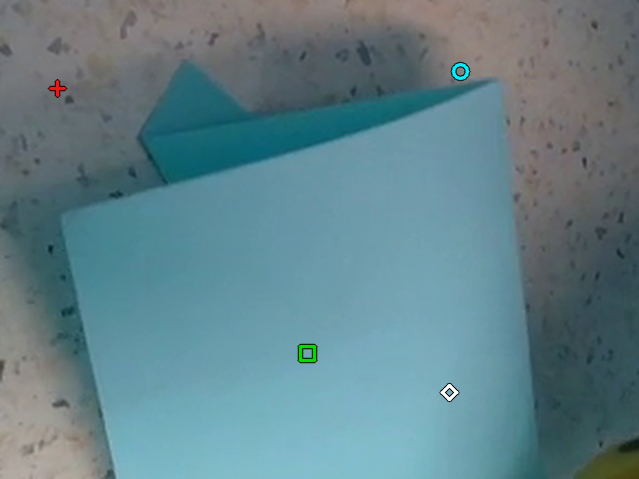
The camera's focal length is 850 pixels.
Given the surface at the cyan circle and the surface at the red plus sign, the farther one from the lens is the surface at the cyan circle.
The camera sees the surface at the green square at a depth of 16.3 centimetres.
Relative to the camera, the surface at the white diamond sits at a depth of 18.2 centimetres.
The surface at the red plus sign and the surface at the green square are 6.6 centimetres apart.
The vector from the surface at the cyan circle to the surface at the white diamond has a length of 7.3 centimetres.
